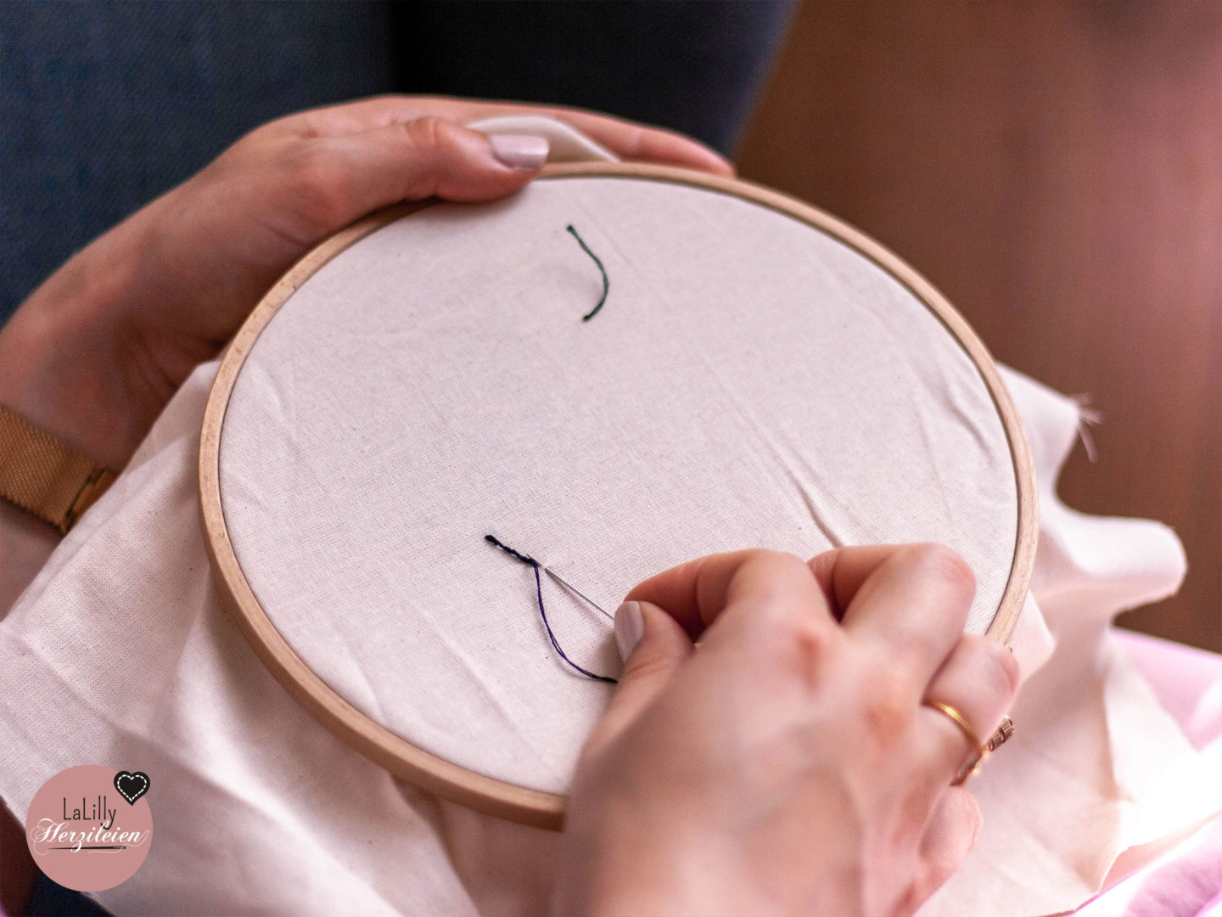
Determine whether the gold ring at [968, 735] is positioned at a distance of less than 10 centimetres from the camera. (Y/N) N.
What's the camera's distance to the wooden embroidery hoop at [383, 738]? 31.6 centimetres.
From the camera, how far is the spot at [741, 628]? 28.9 centimetres.
Tell me how far into the scene the spot at [391, 435] sits, measured from the camera. 35.3 centimetres.
How much is the distance from the wooden embroidery hoop at [383, 738] to the gold ring at [968, 735]? 13.3 centimetres.
If I drew a straight line from the spot at [741, 628] to the spot at [391, 435], how long would it be? 11.5 centimetres.
In this picture, how far from the camera is the spot at [675, 367]? 37.3 centimetres.
Estimate depth: the spot at [512, 781]. 31.6 centimetres.
